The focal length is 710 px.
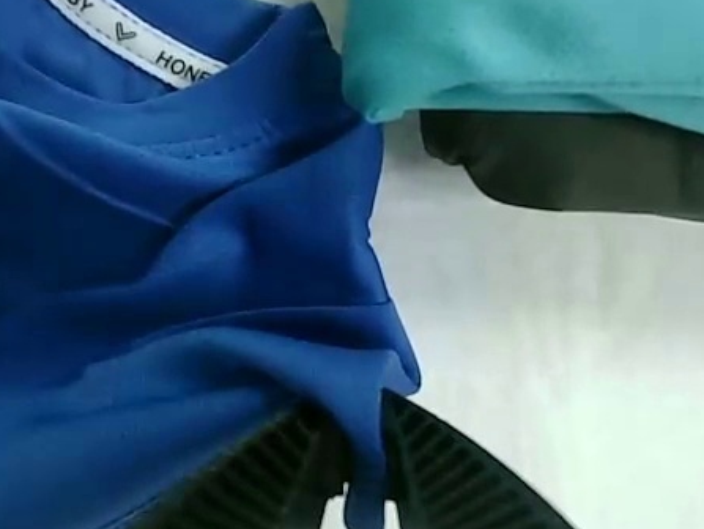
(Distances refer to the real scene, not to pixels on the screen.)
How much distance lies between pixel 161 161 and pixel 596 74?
92 mm

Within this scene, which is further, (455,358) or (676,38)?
(455,358)

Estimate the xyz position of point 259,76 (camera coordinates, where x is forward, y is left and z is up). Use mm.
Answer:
(167, 21, 43)

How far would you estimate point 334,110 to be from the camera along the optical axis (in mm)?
165

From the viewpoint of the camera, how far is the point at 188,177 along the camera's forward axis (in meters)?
0.157

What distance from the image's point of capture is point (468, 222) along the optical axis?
0.576 feet

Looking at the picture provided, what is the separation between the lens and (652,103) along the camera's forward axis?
0.115 meters

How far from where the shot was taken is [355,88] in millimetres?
123

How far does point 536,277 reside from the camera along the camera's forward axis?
0.174 m

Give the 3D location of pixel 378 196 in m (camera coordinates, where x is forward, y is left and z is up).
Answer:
(0.177, -0.007, 0.017)

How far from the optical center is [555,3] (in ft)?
0.359

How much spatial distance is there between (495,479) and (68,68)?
0.134 meters

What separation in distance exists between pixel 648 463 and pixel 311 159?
109 mm

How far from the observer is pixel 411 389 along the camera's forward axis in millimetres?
161

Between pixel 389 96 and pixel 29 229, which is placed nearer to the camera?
pixel 389 96

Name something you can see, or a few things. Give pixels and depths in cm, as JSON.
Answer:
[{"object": "white strip", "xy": [104, 21], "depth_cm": 17.3}]

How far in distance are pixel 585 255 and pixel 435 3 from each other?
0.085m

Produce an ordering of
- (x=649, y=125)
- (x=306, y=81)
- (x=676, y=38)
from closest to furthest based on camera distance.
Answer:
(x=676, y=38)
(x=649, y=125)
(x=306, y=81)
